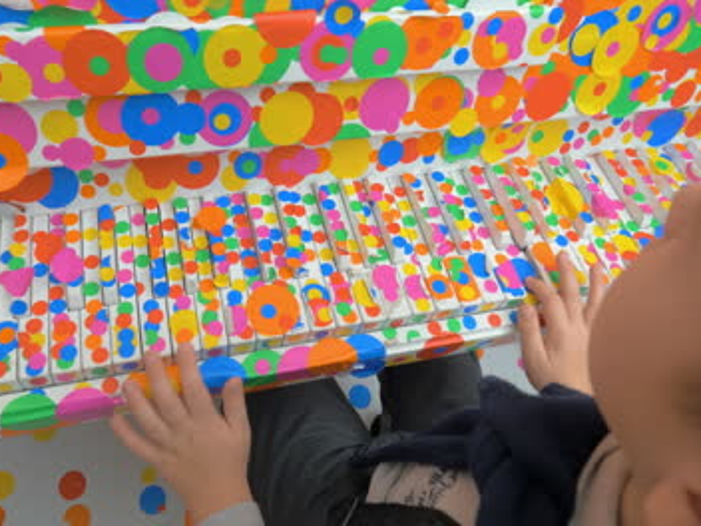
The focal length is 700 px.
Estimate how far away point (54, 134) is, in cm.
59.3
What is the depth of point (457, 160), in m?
0.748
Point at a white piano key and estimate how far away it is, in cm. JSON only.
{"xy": [144, 283], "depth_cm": 63.0}
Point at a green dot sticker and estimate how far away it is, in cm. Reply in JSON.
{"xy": [379, 50], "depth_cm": 60.4}
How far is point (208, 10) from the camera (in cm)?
55.1
